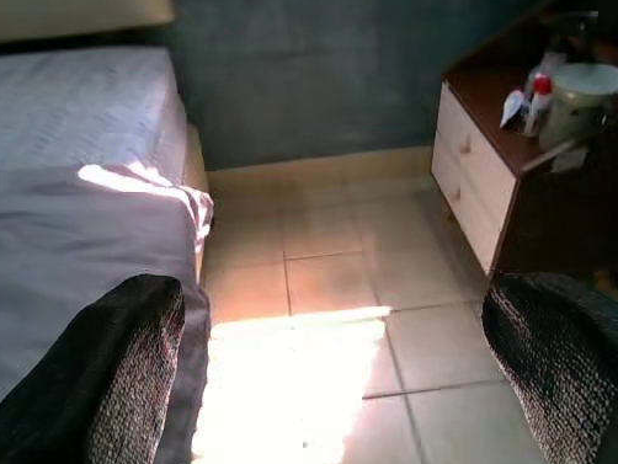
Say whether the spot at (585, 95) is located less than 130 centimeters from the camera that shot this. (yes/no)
Yes

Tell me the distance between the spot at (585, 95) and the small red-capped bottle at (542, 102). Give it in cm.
7.0

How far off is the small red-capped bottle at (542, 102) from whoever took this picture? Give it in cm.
83.6

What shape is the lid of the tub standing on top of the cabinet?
The lid is round.

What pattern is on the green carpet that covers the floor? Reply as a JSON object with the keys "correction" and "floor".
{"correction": "There is no green carpet covering the floor.", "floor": "bare tiles"}

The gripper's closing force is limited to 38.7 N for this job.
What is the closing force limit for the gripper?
The closing force limit is 38.7 N.

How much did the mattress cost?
The photo can't show what the mattress cost.

